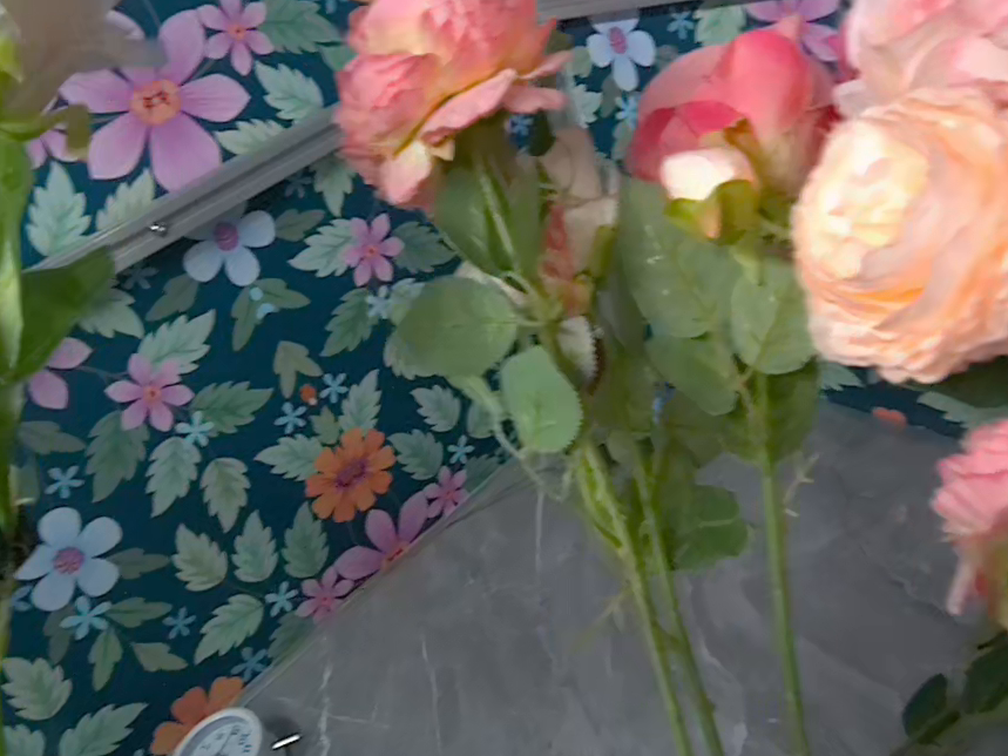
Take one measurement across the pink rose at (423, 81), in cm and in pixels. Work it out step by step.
Real span: about 6.8 cm
Edge pixels: (345, 136), (534, 5)
Span in the image = sqrt((534 - 345)^2 + (136 - 5)^2) = 230 px
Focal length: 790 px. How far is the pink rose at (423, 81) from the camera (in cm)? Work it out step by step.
Depth = focal length * real span / span in the image = 790 * 6.8 / 230 = 23.4 cm
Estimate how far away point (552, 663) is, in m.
0.660
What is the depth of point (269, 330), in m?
0.765
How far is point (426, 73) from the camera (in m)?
0.231
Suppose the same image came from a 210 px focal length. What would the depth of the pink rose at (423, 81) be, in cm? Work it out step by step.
Depth = focal length * real span / span in the image = 210 * 6.8 / 230 = 6.2 cm
